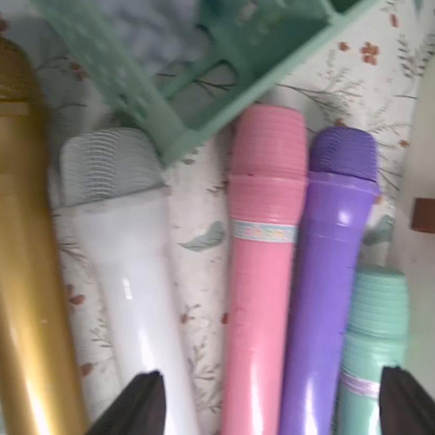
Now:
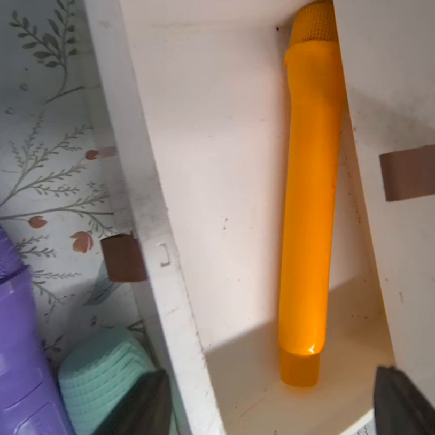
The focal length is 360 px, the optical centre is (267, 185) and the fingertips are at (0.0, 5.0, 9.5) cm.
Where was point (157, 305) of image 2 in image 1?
out of view
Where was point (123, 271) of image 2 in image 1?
out of view
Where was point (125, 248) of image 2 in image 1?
out of view
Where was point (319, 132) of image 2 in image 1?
out of view
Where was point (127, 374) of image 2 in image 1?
[402, 298]
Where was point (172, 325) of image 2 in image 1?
out of view
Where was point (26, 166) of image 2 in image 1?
[370, 128]
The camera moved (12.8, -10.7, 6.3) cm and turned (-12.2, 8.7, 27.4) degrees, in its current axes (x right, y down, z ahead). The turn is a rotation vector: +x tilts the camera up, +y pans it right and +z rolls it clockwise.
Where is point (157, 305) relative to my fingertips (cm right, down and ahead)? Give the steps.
In image 1: out of view, so can't triangulate
Estimated depth ≈ 15.2 cm
Right of the camera ≈ -4.6 cm
Down from the camera ≈ 4.7 cm
From the fingertips = (right, down, depth) − fingertips = (-4.6, 4.7, 15.2) − (0.0, 5.0, 9.5) = (-4.6, -0.3, 5.7) cm
Would closing now pinch that exact spot? no
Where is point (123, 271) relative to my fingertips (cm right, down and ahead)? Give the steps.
In image 1: out of view, so can't triangulate
Estimated depth ≈ 17.0 cm
Right of the camera ≈ -6.8 cm
Down from the camera ≈ 3.8 cm
From the fingertips = (right, down, depth) − fingertips = (-6.8, 3.8, 17.0) − (0.0, 5.0, 9.5) = (-6.8, -1.2, 7.5) cm
Would closing now pinch that exact spot? no
